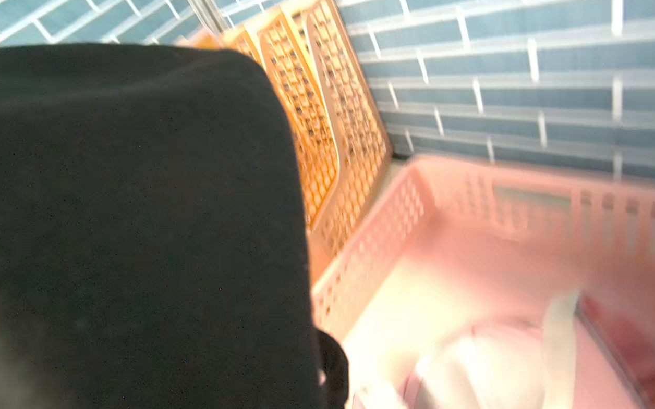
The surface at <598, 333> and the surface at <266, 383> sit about 226 mm from each other.
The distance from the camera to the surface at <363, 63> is 529 mm.
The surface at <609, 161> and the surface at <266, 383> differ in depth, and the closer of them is the surface at <266, 383>.
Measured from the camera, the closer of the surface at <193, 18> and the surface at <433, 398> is the surface at <433, 398>.
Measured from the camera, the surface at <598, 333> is 222 mm away.
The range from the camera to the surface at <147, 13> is 611 mm.
